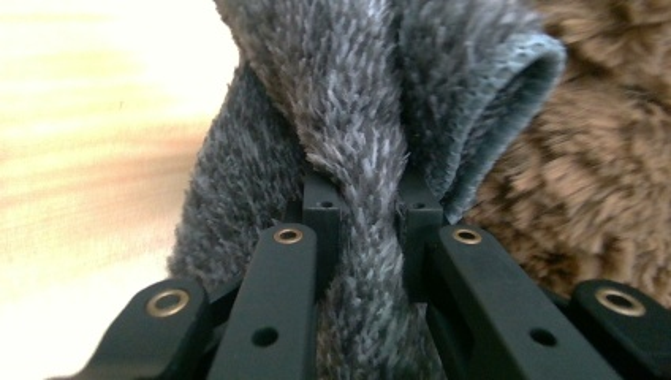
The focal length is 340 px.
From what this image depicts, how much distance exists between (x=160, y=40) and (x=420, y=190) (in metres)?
0.20

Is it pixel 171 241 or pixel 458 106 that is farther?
pixel 171 241

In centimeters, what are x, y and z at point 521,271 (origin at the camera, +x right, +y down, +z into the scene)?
(3.5, 1.5, 6.5)

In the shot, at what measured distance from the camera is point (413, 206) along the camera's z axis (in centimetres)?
8.4

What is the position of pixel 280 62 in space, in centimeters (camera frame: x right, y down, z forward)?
(-1.5, -3.5, 9.4)

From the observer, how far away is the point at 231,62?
213mm

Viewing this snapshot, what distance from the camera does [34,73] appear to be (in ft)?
0.56

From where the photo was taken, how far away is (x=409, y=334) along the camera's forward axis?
0.08 m

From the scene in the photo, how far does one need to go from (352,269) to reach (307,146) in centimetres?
3.5

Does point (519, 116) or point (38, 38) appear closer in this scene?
point (519, 116)

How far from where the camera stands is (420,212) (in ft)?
0.27

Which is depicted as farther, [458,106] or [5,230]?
[5,230]

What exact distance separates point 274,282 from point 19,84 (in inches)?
7.48

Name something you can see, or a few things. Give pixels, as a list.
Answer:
- toy dog (584, 159)

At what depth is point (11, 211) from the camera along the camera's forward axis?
0.452ft

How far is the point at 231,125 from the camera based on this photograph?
0.351ft

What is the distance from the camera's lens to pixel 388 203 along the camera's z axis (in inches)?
3.42

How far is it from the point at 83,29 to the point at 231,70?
84 mm
